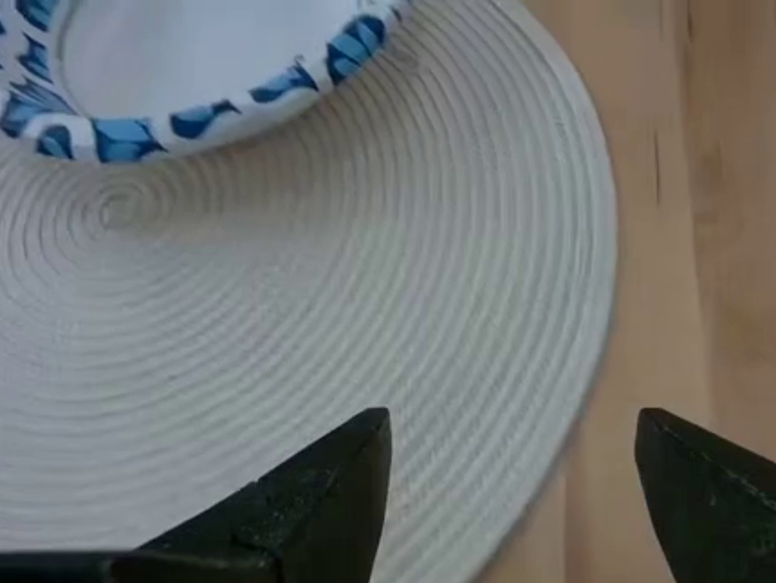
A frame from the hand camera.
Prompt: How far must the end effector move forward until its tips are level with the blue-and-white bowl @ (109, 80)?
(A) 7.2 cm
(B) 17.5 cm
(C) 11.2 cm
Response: (B)

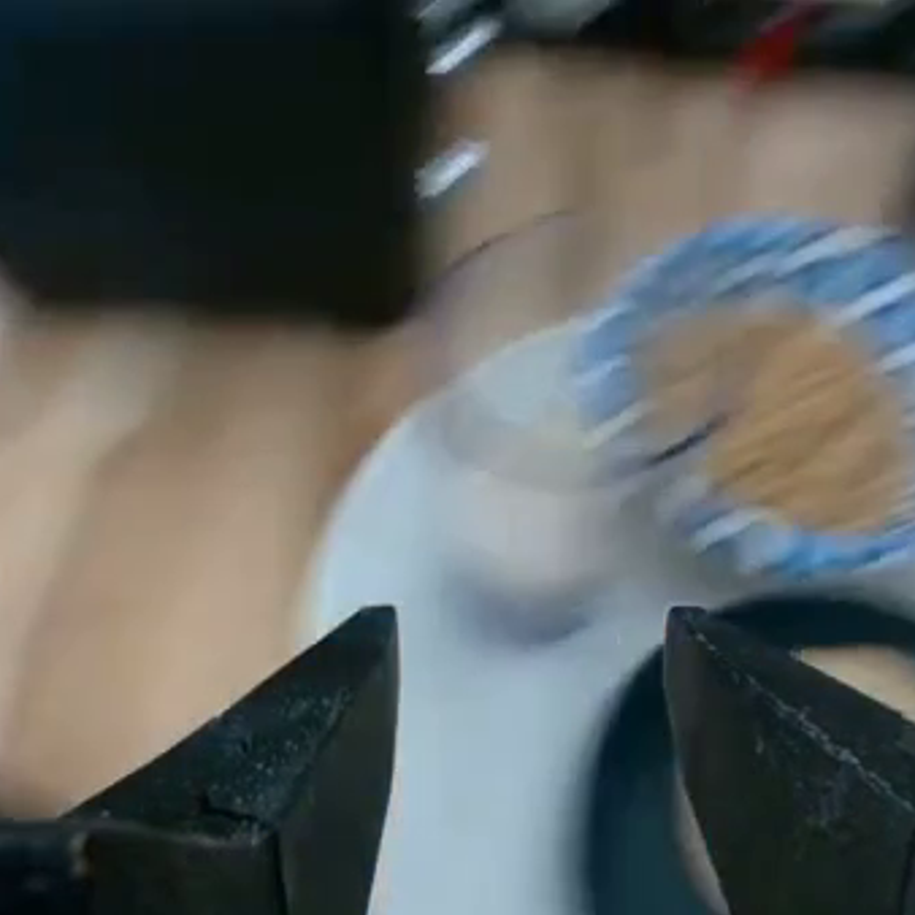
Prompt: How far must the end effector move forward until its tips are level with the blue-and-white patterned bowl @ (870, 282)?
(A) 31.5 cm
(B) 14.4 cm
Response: (A)

